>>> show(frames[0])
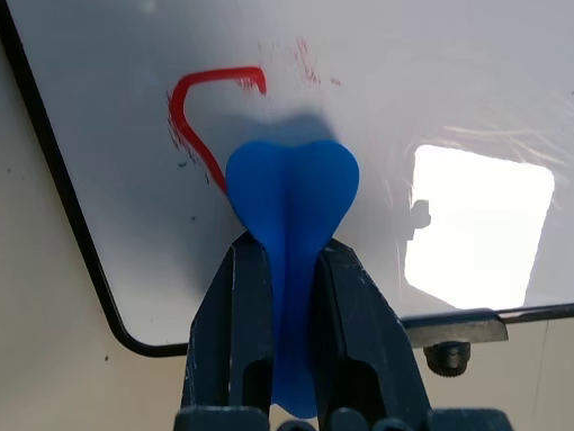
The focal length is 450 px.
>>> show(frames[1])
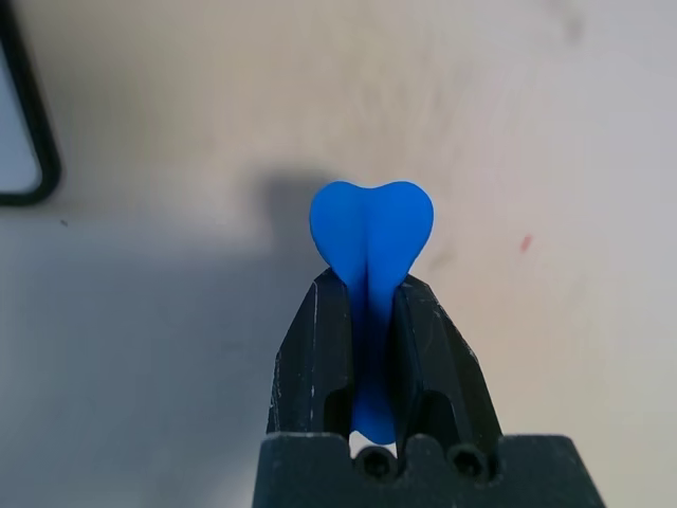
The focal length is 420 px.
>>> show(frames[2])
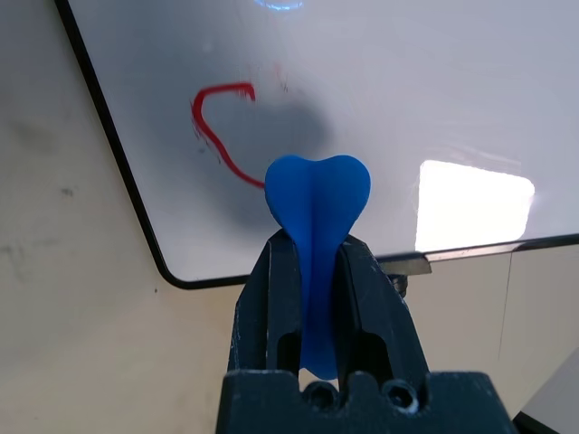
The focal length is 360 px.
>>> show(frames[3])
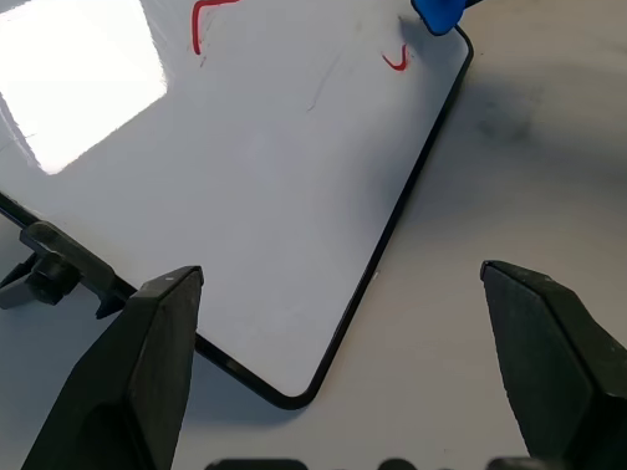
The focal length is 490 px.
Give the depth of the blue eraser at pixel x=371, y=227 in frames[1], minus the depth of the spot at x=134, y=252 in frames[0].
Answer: -3.1 cm
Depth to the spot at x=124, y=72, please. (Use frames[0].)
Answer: about 11.4 cm
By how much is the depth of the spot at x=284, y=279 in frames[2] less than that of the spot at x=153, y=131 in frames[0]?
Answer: 3.1 cm
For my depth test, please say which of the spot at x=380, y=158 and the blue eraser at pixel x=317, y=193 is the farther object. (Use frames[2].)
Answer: the spot at x=380, y=158
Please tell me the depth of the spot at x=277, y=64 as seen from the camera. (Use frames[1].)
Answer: about 14.1 cm
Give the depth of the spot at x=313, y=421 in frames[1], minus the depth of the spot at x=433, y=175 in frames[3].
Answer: -5.3 cm
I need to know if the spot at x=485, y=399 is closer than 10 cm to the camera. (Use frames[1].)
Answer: yes
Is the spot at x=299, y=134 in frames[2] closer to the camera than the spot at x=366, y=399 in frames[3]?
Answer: no
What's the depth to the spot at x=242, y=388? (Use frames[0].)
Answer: about 7.2 cm
